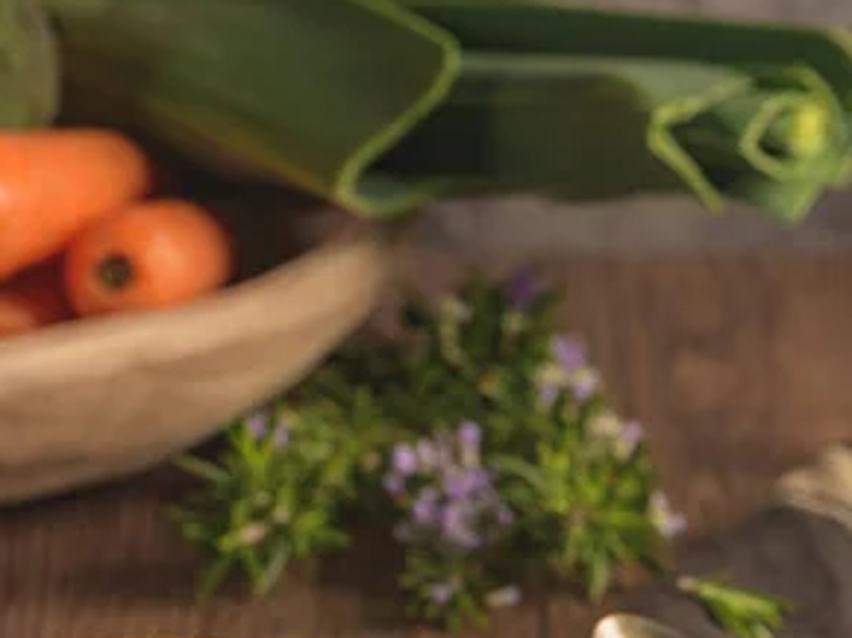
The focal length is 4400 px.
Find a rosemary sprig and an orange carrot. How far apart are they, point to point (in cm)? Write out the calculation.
Rosemary sprig: pixel (448, 466), depth ≈ 110.2 cm
Orange carrot: pixel (7, 198), depth ≈ 114.0 cm
Gap in the image plane ≈ 13.3 cm
Depth gap = 114.0 − 110.2 = 3.8 cm
Total distance = √(gap in the image plane² + depth gap²) = √(13.3² + 3.8²) = 13.8 cm
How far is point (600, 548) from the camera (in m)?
1.077
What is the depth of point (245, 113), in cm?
118.4
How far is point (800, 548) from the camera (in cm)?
104.8
